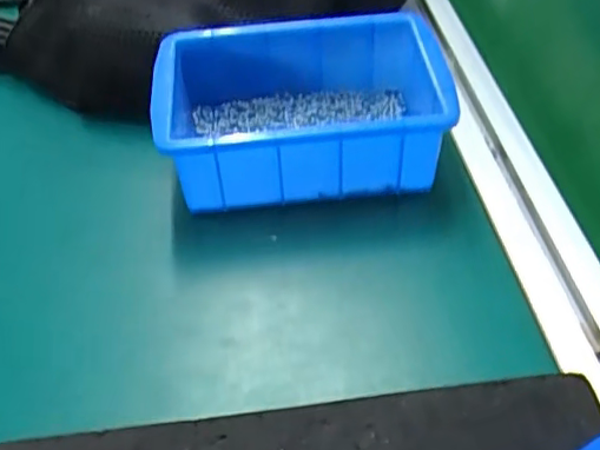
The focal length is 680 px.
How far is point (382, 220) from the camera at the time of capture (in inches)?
13.82

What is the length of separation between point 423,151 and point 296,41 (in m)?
0.105

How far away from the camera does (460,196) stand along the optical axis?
1.134 feet

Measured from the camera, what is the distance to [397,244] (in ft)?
1.113

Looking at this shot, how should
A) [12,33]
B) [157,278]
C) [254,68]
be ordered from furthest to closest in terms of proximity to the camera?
[12,33] > [254,68] > [157,278]

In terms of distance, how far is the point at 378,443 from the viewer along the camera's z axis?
262 mm

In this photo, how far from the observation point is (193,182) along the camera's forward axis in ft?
1.099

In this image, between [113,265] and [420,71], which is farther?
[420,71]

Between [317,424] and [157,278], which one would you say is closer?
[317,424]

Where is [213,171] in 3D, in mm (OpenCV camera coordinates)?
(-41, -26, 328)

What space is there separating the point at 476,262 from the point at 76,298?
0.639 ft

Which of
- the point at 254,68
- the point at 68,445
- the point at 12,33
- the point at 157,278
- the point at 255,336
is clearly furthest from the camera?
the point at 12,33

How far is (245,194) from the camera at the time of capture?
34.9 centimetres

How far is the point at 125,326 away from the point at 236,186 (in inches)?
3.40

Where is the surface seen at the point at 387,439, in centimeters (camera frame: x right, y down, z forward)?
(3.4, 8.3, 26.3)

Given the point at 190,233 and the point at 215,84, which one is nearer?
the point at 190,233

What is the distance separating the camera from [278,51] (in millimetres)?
390

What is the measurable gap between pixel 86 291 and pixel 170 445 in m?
0.107

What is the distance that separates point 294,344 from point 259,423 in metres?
0.042

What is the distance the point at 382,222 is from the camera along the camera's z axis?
35.0 cm

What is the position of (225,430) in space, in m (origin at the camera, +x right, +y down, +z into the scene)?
(-0.029, 0.080, 0.267)

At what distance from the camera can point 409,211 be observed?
1.163ft

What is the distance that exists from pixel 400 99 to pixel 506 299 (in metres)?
0.159
